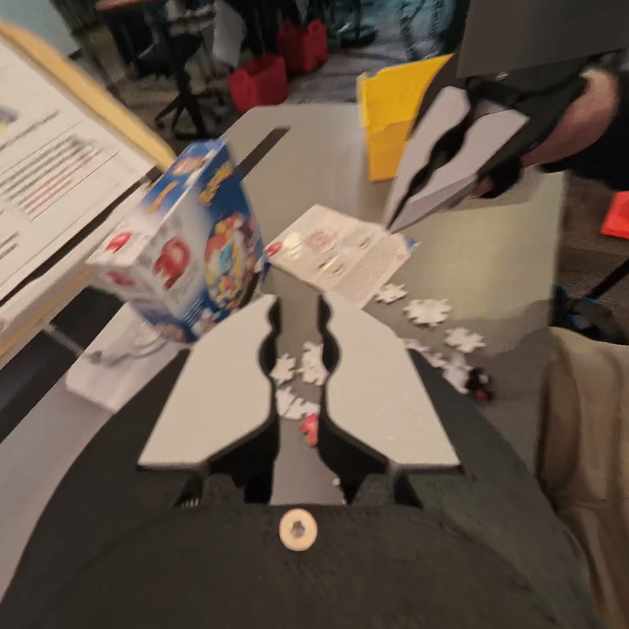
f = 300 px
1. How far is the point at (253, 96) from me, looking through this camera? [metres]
2.519 metres
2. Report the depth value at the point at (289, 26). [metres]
2.964 metres
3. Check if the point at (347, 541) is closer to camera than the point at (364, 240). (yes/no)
yes
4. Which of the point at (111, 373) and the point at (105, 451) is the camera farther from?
the point at (111, 373)
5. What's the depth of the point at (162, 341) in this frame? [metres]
0.420 metres
